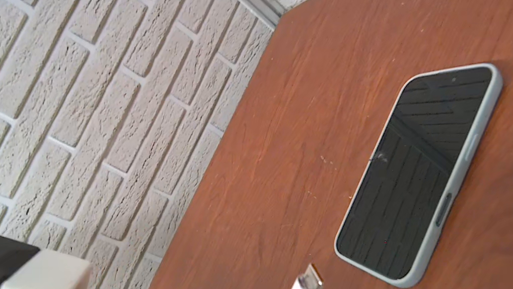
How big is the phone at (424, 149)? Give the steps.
Real span ~ 15.4 cm
Edges: (372, 274), (459, 67)
Span in the image = sqrt((459 - 372)**2 + (274 - 67)**2) = 225 px
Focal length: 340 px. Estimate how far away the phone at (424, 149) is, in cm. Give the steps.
Distance = focal length * real span / span in the image = 340 * 15.4 / 225 = 23.3 cm
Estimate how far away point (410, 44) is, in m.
0.318
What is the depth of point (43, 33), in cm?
52.9
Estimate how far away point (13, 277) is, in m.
0.118
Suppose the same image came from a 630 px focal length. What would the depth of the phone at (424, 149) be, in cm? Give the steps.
Distance = focal length * real span / span in the image = 630 * 15.4 / 225 = 43.1 cm
